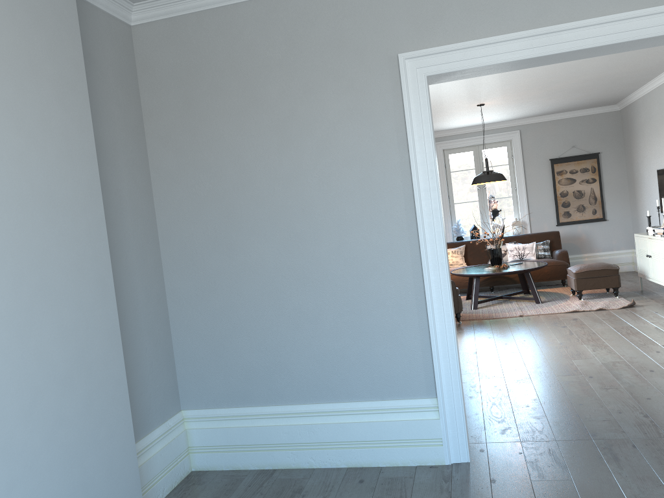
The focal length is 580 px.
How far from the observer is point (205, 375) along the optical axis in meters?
3.41

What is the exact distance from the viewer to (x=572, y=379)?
4.28m

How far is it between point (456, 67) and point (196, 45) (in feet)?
4.85

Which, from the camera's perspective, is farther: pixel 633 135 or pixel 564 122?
pixel 564 122

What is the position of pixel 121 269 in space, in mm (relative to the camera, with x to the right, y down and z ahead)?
(-1105, 127, 3019)

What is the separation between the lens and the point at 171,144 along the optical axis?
337 centimetres

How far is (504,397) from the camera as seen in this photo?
4.06 metres

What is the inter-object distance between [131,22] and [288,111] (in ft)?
3.58

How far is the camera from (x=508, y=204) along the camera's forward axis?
9.92 metres

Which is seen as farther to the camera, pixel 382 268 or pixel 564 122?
pixel 564 122

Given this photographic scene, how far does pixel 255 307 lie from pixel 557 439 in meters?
1.87

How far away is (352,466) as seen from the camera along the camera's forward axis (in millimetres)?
3203

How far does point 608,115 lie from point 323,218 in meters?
8.01

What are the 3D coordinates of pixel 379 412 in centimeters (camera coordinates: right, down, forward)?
(26, 92, 317)

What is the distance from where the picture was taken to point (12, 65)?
203 cm

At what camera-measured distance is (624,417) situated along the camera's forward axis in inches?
136

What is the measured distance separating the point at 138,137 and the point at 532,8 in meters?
2.24

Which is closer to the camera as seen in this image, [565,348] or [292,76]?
[292,76]

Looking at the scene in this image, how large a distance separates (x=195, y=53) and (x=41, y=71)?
1.25 m

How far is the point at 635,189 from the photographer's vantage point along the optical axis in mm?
9064

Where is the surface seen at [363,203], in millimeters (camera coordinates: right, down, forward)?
(172, -226, 3141)

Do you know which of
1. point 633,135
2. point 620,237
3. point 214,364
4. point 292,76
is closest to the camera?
point 292,76

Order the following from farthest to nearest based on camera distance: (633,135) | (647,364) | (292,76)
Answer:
1. (633,135)
2. (647,364)
3. (292,76)
